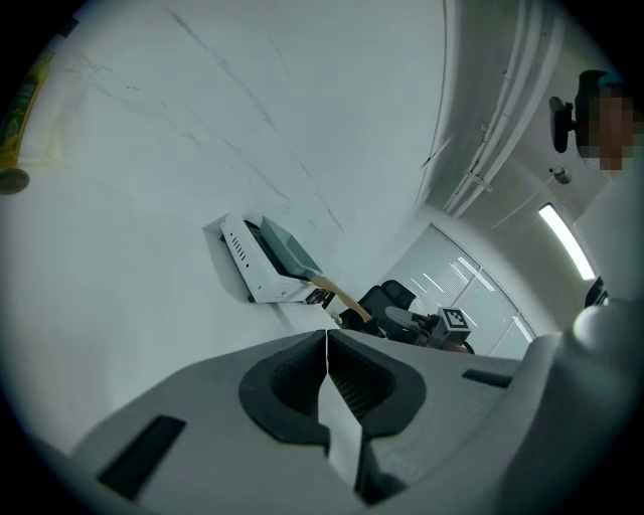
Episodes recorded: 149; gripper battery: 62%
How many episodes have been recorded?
149 episodes have been recorded.
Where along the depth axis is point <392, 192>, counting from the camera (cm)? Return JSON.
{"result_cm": 105}
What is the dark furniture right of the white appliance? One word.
Chair
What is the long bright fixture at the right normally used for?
Lighting the room
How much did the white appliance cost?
I can't tell its price from the photo.
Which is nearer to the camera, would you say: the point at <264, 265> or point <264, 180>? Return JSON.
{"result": "point at <264, 265>"}
